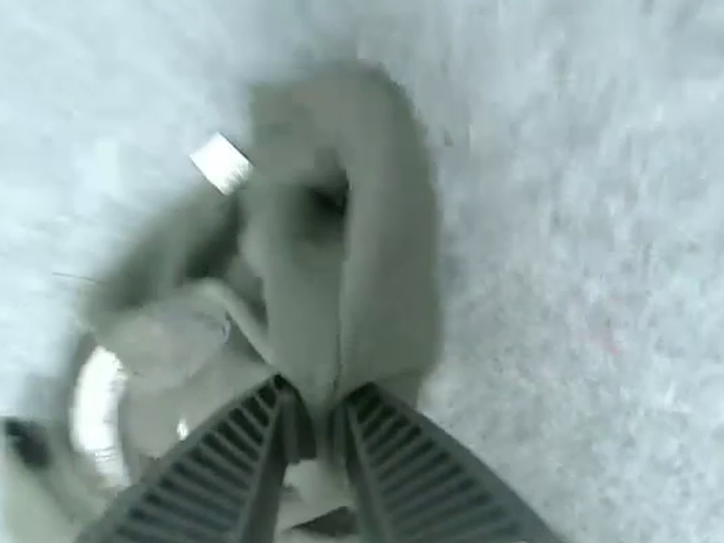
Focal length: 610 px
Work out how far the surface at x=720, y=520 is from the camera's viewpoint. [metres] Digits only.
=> 0.215
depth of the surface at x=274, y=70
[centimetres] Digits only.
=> 21.8
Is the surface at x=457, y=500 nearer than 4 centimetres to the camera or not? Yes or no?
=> No.
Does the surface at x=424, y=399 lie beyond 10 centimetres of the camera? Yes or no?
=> Yes.
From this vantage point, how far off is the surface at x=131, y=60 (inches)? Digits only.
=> 8.8
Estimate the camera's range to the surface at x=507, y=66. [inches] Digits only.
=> 8.2
